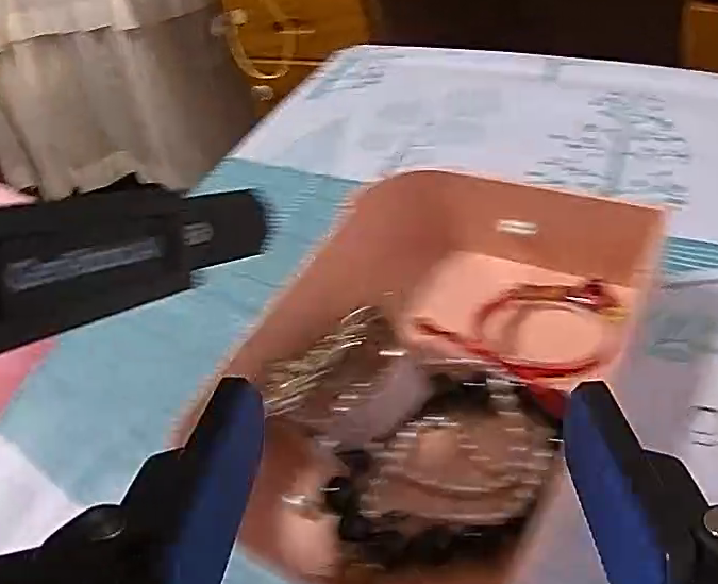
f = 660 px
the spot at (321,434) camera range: 22.8 cm
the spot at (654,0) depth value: 73.1 cm
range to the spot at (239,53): 122.1 cm
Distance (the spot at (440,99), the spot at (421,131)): 3.9 cm
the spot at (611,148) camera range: 34.5 cm
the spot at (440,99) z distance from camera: 42.4 cm
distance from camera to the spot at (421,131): 40.1 cm
